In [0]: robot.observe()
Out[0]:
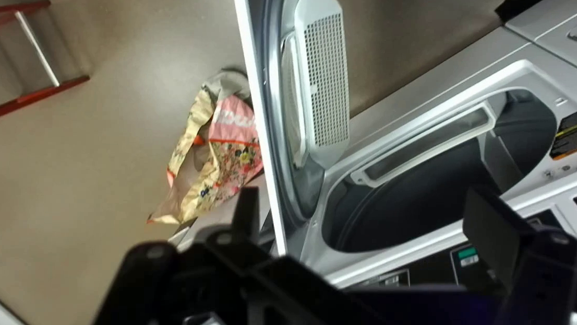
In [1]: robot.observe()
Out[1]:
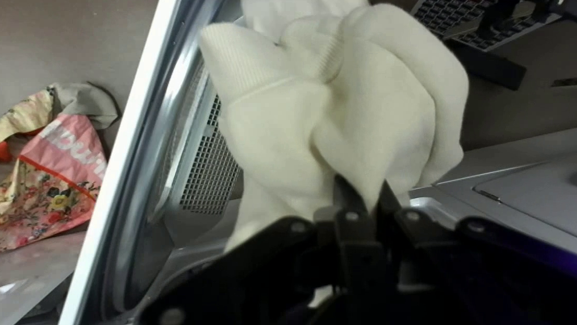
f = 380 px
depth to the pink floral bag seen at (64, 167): 42.0 inches
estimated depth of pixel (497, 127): 46.0 inches
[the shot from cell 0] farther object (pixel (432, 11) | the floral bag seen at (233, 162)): the floral bag seen at (233, 162)
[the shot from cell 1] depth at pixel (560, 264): 4.0 inches
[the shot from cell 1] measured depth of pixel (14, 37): 42.5 inches
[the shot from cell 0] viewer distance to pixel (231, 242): 4.5 inches
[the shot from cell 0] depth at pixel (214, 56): 56.1 inches
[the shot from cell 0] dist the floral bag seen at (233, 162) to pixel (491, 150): 35.4 inches
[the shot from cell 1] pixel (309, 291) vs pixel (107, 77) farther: pixel (107, 77)
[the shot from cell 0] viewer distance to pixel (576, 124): 24.1 inches
